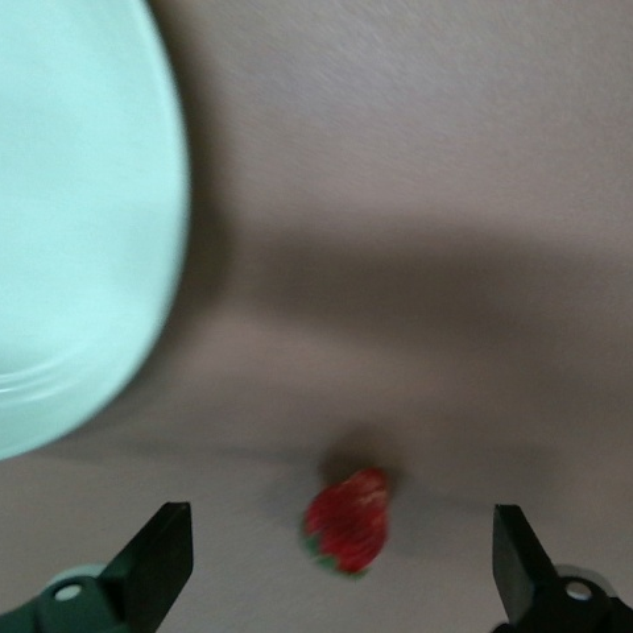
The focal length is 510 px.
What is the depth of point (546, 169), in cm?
15.2
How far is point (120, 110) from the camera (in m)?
0.144
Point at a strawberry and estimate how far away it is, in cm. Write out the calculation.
Location: (343, 528)
Opposite edges: (343, 572), (346, 480)
Span in pixels = sqrt((346 - 343)**2 + (572 - 480)**2) = 92 px
Physical span ~ 3.2 cm
Distance from the camera = focal length * physical span / span in pixels = 510 * 3.2 / 92 = 17.7 cm
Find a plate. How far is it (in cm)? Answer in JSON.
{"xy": [69, 157], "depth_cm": 15.2}
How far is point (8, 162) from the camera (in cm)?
15.4
